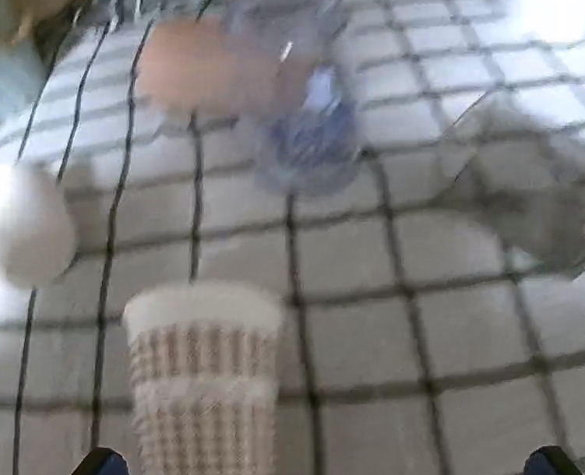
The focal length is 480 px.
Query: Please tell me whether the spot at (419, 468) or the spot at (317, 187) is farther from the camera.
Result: the spot at (317, 187)
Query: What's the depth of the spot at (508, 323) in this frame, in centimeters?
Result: 22.0 cm
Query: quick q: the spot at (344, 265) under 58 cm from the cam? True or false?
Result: true
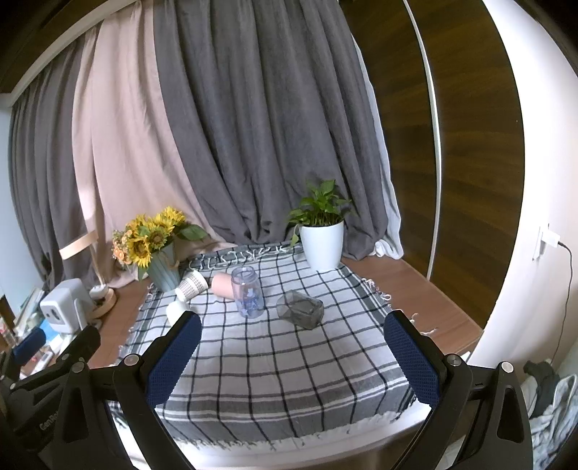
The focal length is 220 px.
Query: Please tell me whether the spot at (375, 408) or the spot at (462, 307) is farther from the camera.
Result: the spot at (462, 307)
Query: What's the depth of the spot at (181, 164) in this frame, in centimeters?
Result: 71.9 cm
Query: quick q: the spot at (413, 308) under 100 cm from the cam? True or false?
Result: true
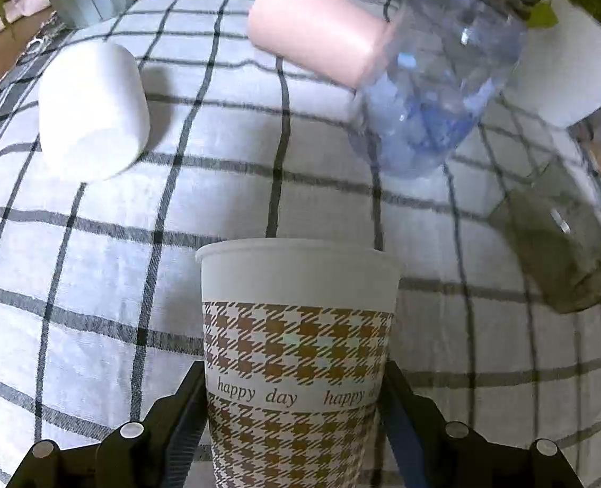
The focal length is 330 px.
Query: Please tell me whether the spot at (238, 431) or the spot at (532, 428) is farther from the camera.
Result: the spot at (532, 428)
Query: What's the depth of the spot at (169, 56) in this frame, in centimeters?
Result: 22.7 cm
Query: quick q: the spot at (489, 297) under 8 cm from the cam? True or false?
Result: false
